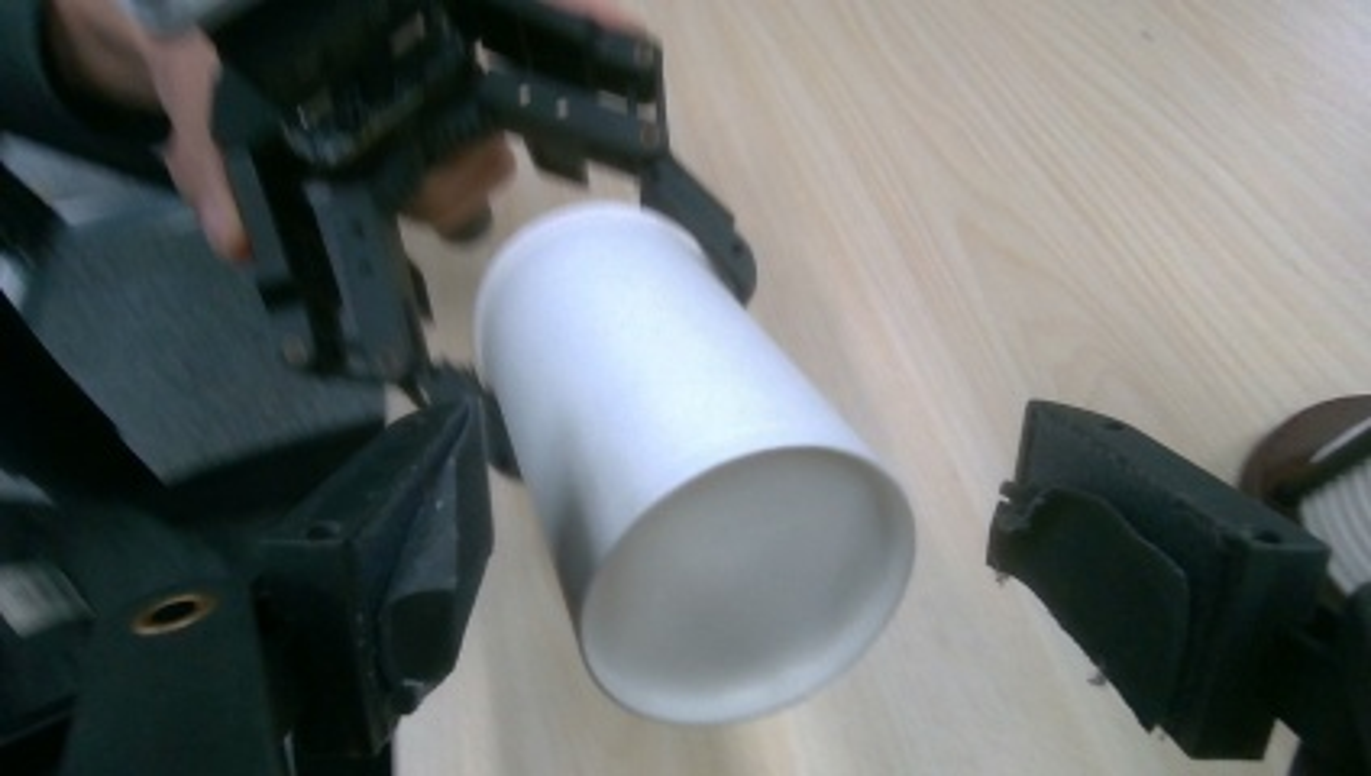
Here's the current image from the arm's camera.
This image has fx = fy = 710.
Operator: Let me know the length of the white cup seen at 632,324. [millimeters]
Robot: ~111 millimeters
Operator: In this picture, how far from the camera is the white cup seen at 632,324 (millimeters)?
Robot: ~132 millimeters
